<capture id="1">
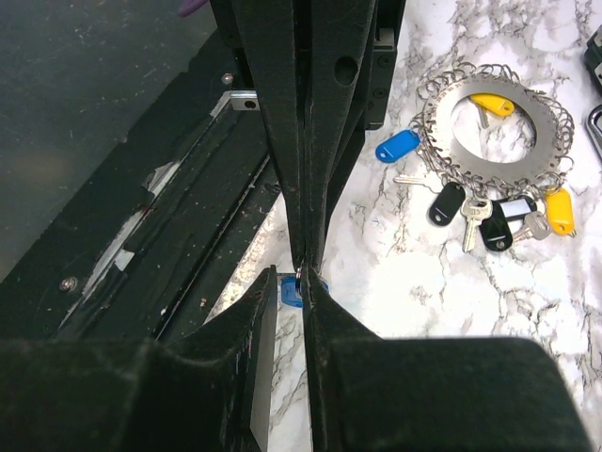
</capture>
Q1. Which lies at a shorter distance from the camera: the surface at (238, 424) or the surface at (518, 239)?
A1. surface at (238, 424)

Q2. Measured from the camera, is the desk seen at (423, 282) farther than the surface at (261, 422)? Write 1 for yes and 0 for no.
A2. 1

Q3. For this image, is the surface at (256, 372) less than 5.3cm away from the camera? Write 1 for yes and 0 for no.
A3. 0

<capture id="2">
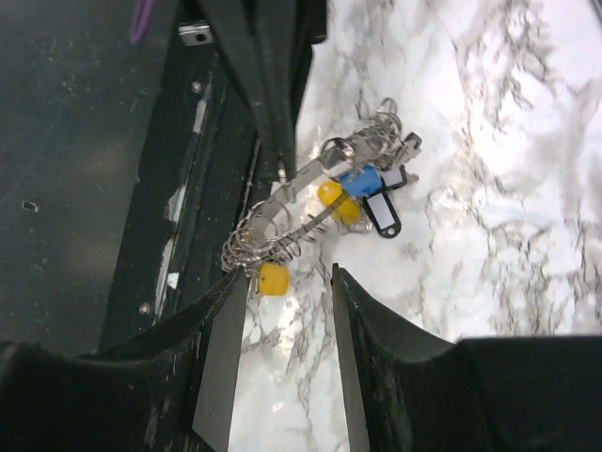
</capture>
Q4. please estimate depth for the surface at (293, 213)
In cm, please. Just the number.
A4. 35.8

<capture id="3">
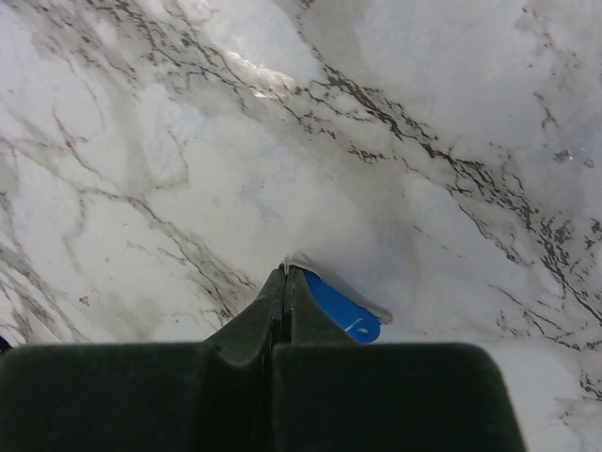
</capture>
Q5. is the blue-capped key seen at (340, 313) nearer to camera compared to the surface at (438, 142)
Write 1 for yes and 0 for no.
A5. 0

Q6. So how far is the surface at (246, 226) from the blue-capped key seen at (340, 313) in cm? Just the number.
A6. 5.5

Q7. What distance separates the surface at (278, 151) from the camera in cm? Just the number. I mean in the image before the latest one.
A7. 17.0

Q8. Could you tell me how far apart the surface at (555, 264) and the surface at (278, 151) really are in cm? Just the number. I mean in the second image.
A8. 26.3

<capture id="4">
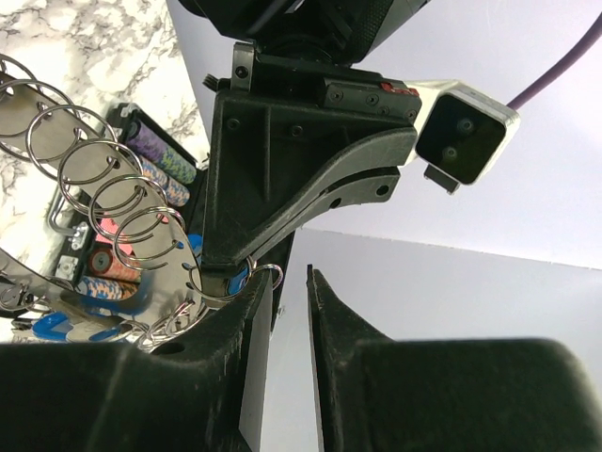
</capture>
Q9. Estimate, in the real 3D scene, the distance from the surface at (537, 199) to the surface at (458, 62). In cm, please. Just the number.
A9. 33.9

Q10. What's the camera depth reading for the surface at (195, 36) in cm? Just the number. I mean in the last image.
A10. 66.2

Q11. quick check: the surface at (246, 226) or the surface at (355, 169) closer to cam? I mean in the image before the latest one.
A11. surface at (355, 169)

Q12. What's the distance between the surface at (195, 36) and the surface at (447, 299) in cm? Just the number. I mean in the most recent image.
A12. 73.4

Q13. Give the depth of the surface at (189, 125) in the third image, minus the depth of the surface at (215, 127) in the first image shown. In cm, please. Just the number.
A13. -20.4

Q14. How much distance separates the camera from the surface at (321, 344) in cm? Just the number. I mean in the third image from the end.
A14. 33.7

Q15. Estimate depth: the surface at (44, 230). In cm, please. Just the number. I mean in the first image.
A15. 29.5

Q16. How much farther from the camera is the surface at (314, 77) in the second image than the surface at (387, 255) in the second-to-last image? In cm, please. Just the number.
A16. 22.3

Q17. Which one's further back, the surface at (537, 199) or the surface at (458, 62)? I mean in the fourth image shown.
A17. surface at (537, 199)

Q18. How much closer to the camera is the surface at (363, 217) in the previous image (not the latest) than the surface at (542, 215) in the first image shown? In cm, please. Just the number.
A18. 18.9

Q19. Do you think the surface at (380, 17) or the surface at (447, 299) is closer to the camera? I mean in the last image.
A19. surface at (380, 17)

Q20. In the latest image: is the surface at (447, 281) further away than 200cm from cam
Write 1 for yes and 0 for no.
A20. 0

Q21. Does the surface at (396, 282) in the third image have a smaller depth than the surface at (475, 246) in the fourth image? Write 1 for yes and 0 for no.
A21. 1

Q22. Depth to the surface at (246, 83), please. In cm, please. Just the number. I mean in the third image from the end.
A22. 15.6

